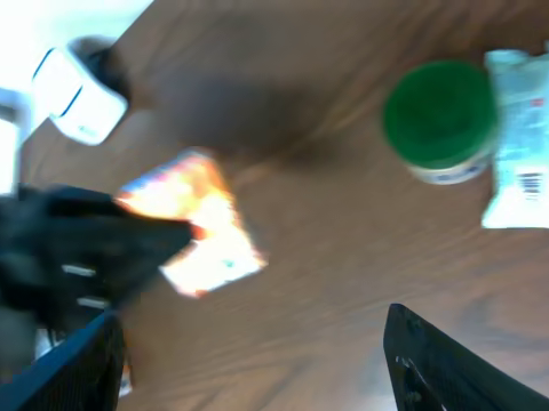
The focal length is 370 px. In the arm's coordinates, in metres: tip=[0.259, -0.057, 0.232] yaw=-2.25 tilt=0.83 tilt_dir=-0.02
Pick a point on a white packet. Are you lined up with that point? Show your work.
White packet: at (547, 126)
Spot straight below the gripper: (419, 299)
Gap right in the picture ≈ 0.092 m
Gap up in the picture ≈ 0.115 m
Picture right, in the arm's axes = (cos(yaw), sin(yaw)) = (cos(-2.25), sin(-2.25)) = (-0.628, -0.778)
Picture up, in the arm's axes = (-sin(yaw), cos(yaw)) = (0.778, -0.628)
Move = gap right × picture right + gap up × picture up = 0.092 × (-0.628, -0.778) + 0.115 × (0.778, -0.628) = (0.032, -0.144) m
Goal = tip + move = (0.259, -0.057) + (0.032, -0.144) = (0.291, -0.201) m
Distance to move = √(0.032² + (-0.144)²) = 0.148 m
Lined up (within 0.02 m)? 0.148 ≥ 0.02, so no
